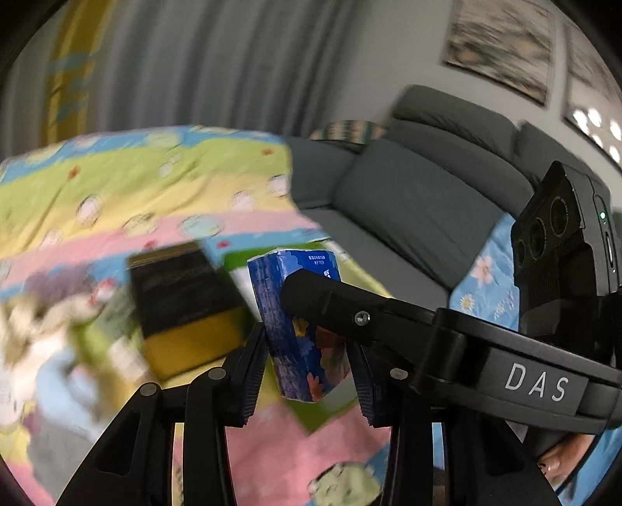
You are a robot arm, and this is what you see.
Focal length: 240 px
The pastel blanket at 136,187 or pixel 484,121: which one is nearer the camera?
pastel blanket at 136,187
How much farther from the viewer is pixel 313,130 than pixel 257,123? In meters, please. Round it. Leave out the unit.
0.22
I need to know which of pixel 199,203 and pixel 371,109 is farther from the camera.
pixel 371,109
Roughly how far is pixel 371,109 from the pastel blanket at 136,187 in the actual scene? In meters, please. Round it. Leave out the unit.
1.24
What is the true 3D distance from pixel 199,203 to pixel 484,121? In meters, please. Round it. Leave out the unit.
1.08
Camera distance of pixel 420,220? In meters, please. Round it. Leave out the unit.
0.69
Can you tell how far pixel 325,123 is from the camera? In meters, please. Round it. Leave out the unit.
1.28
